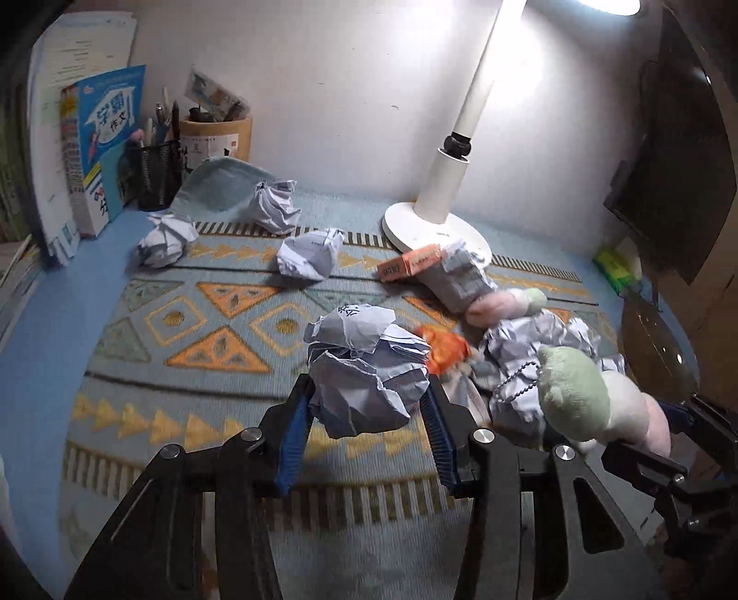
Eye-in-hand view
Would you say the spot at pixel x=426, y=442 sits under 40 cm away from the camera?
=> yes
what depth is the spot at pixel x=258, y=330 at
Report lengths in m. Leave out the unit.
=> 0.208
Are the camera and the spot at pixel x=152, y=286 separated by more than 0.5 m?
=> no
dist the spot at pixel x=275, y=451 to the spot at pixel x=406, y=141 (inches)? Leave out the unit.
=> 15.8
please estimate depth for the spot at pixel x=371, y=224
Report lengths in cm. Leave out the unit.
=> 35.4
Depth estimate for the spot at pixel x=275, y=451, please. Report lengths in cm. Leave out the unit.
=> 6.8
